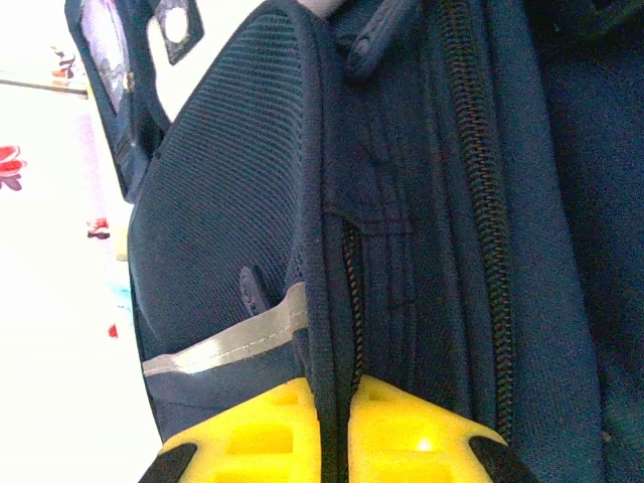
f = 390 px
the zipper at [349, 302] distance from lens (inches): 3.3
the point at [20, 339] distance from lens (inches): 22.7
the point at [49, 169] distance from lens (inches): 24.7
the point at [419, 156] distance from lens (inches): 3.8
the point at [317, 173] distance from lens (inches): 3.3
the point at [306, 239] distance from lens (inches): 3.2
